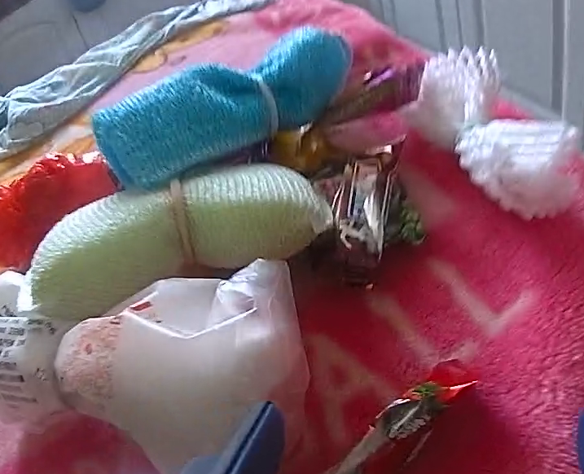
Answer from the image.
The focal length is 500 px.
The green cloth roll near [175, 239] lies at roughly 7.5 in from the camera.
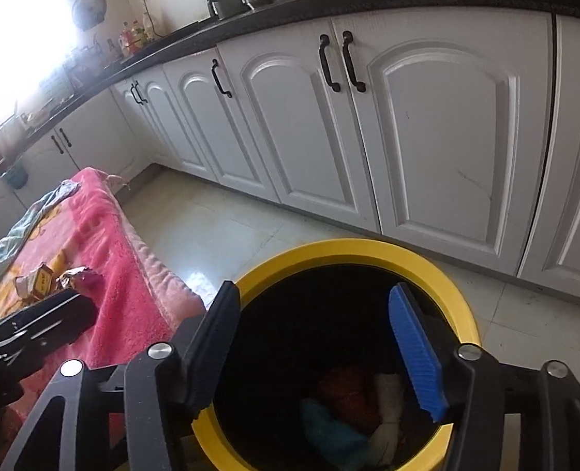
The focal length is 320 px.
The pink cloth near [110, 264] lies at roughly 14.7 in from the camera.
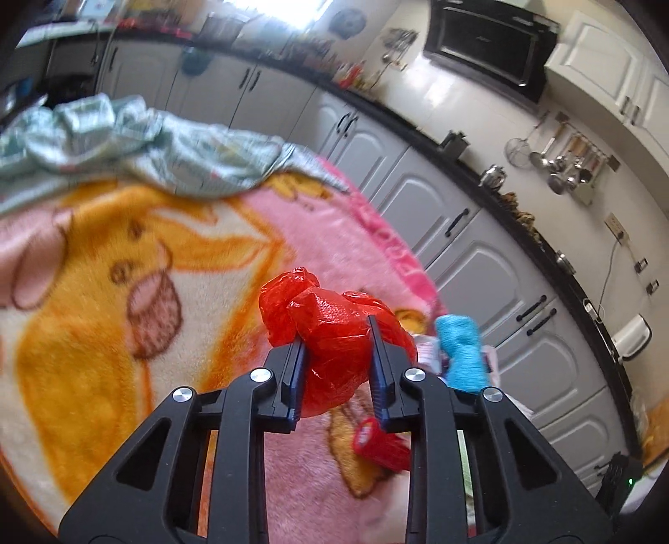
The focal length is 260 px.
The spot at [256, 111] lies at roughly 50.1 in from the camera.
